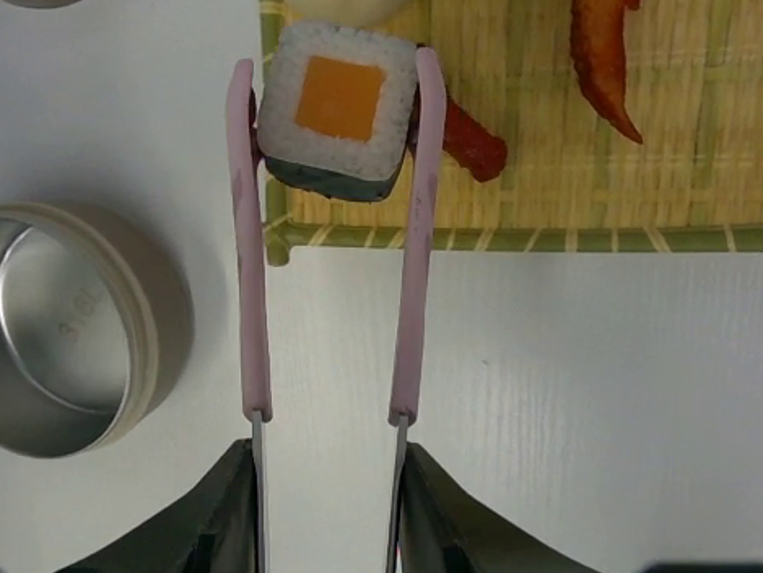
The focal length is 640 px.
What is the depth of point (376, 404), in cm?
30.1
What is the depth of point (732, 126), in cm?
22.4
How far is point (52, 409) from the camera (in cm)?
31.4
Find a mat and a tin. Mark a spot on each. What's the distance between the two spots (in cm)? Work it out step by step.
Mat: pixel (719, 137), depth ≈ 22.6 cm
Tin: pixel (158, 301), depth ≈ 28.4 cm
Gap in the image plane ≈ 22.3 cm
Depth gap = 28.4 - 22.6 = 5.8 cm
Straight-line distance = sqrt(gap in the image plane^2 + depth gap^2) = sqrt(22.3^2 + 5.8^2) = 23.0 cm
